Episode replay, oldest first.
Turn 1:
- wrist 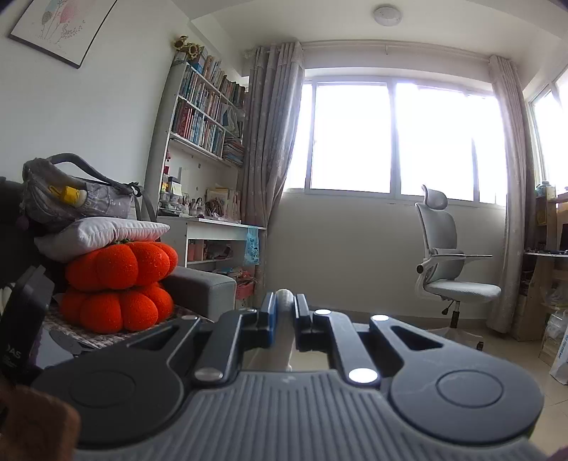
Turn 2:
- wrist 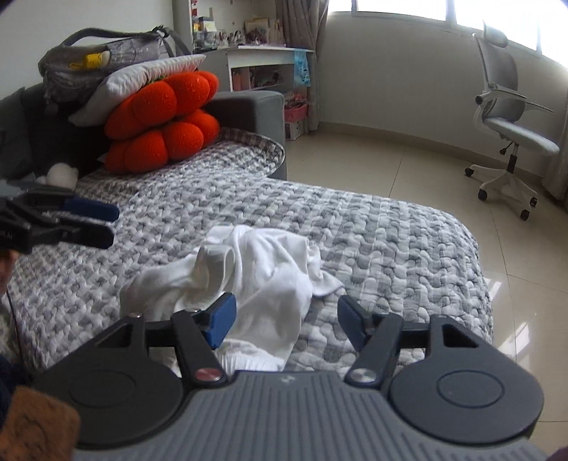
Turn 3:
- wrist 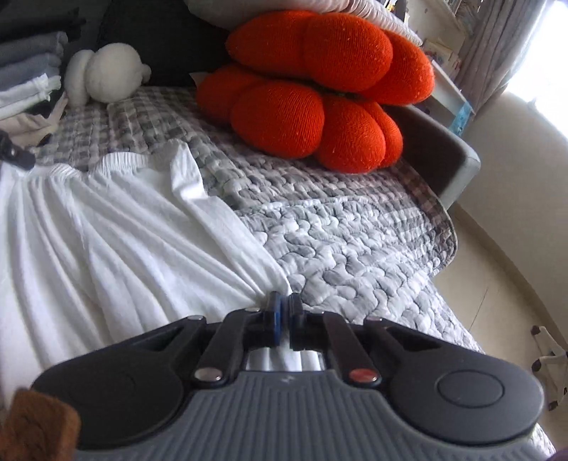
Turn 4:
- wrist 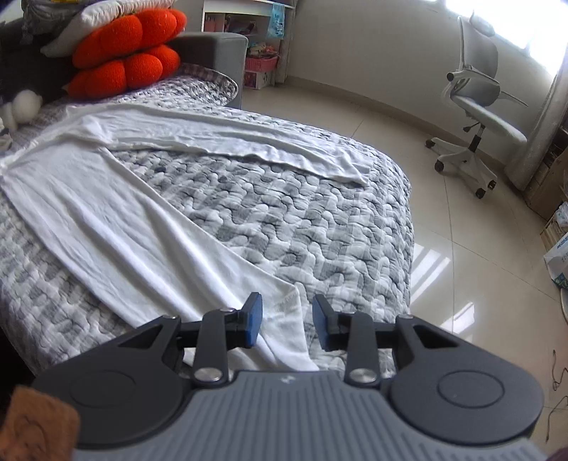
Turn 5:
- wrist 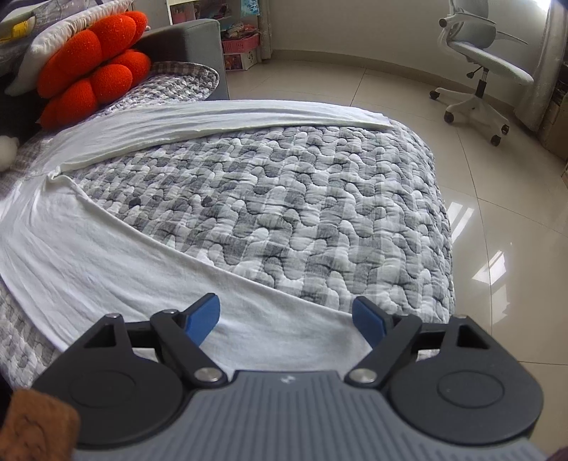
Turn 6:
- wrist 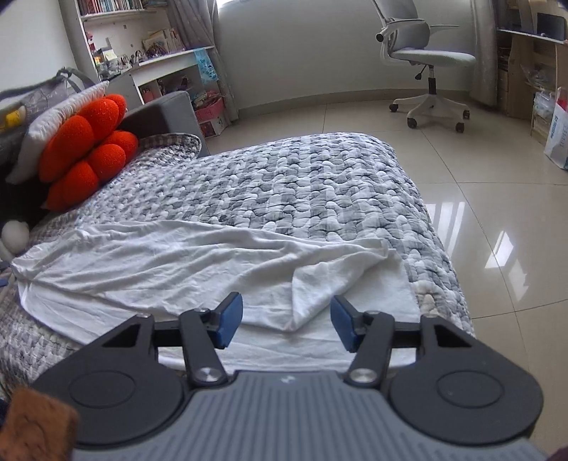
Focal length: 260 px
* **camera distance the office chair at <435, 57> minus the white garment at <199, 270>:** 75 cm.
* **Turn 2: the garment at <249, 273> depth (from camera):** 25 cm.
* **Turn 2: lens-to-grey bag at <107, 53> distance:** 49 cm.
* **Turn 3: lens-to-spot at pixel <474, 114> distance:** 128 cm.
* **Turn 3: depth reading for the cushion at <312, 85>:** 35 cm.
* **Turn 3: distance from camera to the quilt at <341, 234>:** 25 cm.
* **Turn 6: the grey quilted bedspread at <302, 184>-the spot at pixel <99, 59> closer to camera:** The grey quilted bedspread at <302, 184>.
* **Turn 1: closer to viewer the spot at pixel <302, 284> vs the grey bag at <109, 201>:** The grey bag at <109, 201>.
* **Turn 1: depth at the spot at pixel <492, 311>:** 158 cm.
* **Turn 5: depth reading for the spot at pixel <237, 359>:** 14 cm.
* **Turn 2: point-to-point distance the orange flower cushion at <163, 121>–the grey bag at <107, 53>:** 31 cm.
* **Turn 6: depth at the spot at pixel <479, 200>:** 76 cm.
